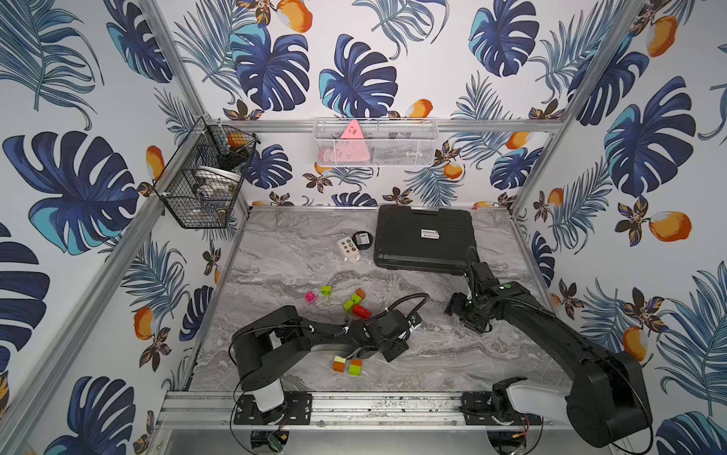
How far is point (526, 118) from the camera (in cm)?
95.2
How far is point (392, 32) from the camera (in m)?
0.762
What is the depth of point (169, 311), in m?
0.804
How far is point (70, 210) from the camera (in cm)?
52.2
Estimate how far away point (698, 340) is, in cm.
56.2
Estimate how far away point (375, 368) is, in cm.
83.3
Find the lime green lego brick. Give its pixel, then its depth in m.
(354, 371), 0.808 m
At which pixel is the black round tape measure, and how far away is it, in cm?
(362, 239), 111.3 cm
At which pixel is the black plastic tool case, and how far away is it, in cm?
(403, 238), 105.2 cm
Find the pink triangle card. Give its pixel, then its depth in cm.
(351, 148), 92.5 cm
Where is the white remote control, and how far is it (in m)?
(348, 250), 1.058 m
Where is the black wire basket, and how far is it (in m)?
(199, 187), 0.857 m
